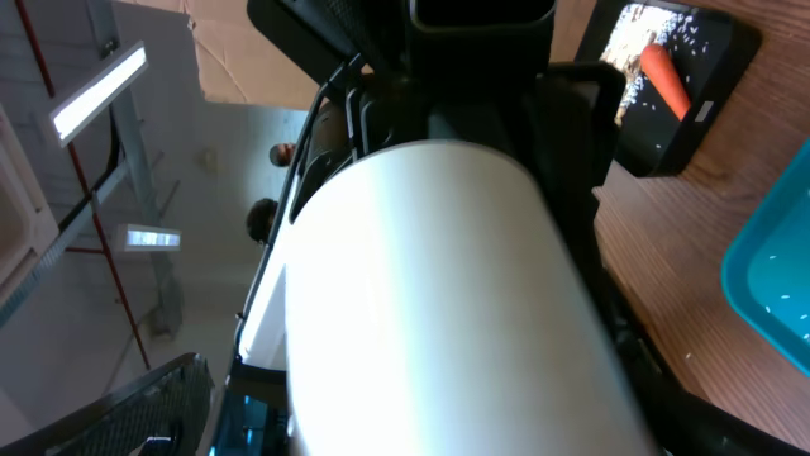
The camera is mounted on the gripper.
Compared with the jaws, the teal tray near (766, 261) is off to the right.
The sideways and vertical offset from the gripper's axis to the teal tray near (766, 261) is 34 cm right and 12 cm down.
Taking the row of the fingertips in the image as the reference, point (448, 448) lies below it.
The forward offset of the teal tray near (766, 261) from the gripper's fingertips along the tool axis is 26 cm.
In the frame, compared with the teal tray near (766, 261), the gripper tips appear lower.
